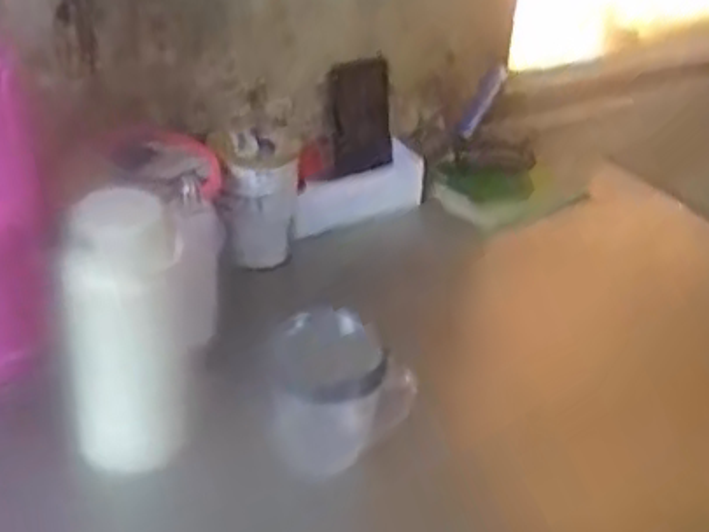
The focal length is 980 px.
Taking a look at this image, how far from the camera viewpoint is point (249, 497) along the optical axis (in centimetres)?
79.9

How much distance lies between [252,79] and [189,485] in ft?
1.595

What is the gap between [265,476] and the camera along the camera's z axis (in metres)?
0.798

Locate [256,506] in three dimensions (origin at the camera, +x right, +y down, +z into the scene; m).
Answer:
(-0.080, 0.196, 0.801)

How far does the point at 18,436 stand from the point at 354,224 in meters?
0.488

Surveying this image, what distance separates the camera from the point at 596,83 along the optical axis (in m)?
1.407

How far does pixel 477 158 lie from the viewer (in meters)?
1.352

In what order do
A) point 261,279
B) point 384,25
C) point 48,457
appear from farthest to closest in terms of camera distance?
point 384,25 → point 261,279 → point 48,457

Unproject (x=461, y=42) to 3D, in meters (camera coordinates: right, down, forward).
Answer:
(0.133, -0.278, 1.223)

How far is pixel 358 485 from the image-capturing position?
0.807m

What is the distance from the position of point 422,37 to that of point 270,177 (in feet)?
1.027

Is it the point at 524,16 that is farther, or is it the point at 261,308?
the point at 524,16

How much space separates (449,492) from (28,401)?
342 millimetres

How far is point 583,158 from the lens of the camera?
146.8 centimetres

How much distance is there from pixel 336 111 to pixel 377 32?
105 mm

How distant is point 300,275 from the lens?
40.97 inches

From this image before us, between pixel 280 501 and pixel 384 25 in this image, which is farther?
pixel 384 25

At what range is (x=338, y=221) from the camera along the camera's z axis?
110.4cm

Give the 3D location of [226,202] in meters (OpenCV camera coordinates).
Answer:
(-0.129, -0.064, 0.990)

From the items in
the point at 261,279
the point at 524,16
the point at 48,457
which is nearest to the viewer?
the point at 48,457

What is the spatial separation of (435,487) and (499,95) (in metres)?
0.659

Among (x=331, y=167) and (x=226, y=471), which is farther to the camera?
(x=331, y=167)

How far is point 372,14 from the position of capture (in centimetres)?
113.7
